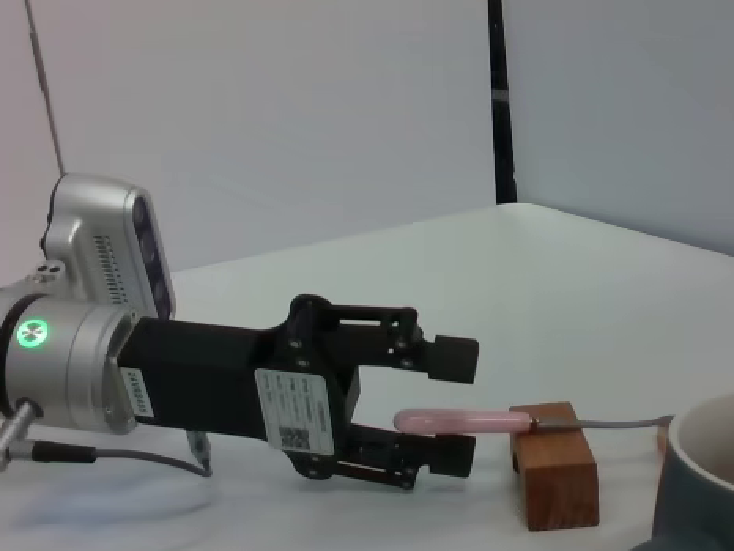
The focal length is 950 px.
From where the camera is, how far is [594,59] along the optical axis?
80.7 centimetres

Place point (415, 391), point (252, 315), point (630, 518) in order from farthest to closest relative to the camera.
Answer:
point (252, 315)
point (415, 391)
point (630, 518)

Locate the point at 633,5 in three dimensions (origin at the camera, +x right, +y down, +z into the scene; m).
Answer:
(0.209, -0.212, 0.747)

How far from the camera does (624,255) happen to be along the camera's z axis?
745 mm

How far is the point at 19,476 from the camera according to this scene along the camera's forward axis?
481 millimetres

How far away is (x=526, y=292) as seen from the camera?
681 mm

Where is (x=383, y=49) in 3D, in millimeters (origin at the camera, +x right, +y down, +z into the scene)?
(15, -198, 844)

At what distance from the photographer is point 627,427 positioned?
46.1cm

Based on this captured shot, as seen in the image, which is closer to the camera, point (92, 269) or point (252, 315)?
point (92, 269)

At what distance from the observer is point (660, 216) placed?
30.68 inches

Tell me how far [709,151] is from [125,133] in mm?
451

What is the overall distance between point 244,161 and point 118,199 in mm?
398

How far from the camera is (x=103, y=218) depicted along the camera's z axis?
423 millimetres

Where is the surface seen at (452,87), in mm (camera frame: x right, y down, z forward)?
(80, -174, 884)

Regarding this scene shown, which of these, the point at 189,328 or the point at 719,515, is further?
the point at 189,328

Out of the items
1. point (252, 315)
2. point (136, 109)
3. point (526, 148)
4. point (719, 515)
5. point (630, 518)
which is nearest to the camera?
point (719, 515)

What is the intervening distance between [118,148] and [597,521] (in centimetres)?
52.3

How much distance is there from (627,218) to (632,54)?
0.458 ft

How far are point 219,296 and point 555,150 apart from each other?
353 mm

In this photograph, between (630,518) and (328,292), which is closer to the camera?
(630,518)

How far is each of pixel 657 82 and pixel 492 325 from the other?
0.264 m

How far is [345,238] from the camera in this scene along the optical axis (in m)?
0.874

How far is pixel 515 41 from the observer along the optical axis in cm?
90.3
